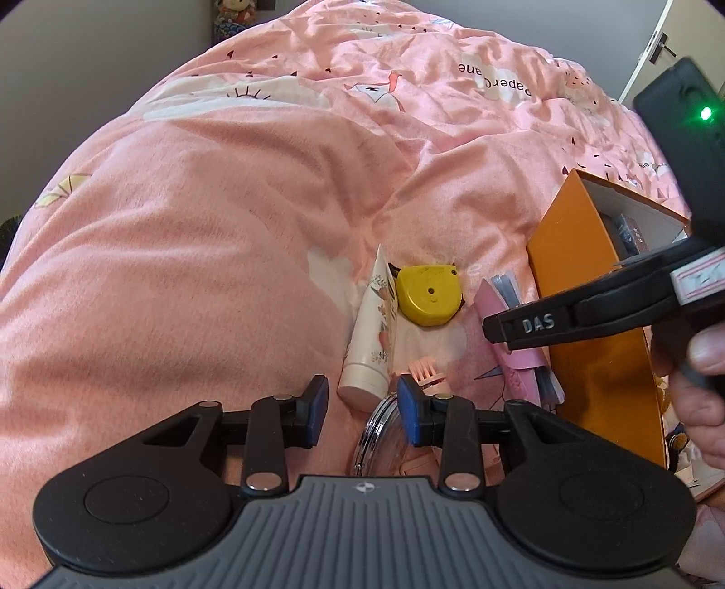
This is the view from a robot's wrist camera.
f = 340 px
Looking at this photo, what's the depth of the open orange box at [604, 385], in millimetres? The camera is 186 millimetres from the open orange box at [604, 385].
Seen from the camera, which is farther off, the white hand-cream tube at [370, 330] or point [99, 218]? The white hand-cream tube at [370, 330] is the more distant one.
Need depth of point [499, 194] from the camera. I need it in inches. Somewhere near 12.4 inches.
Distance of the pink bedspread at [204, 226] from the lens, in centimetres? 13.9 centimetres, roughly.
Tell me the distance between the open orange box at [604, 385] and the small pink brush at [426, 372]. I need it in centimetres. Best guess: 13.1 centimetres.
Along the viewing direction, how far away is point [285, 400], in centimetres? It's about 10.0 centimetres away.
